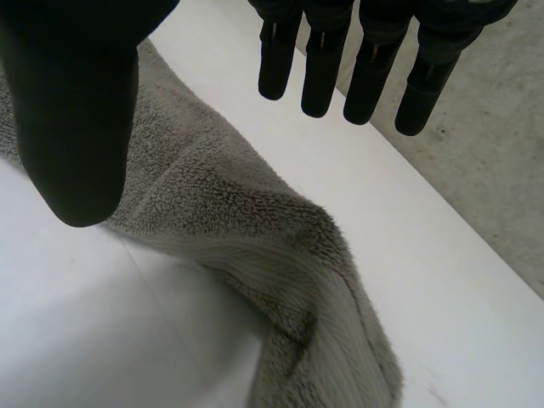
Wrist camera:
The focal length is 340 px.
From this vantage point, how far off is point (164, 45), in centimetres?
41.2 cm
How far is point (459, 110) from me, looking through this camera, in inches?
21.7 in
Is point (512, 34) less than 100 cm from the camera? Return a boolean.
true
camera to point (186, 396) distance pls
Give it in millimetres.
212 mm
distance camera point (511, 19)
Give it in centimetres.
48.3 cm
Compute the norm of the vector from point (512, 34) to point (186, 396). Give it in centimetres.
61.6 cm
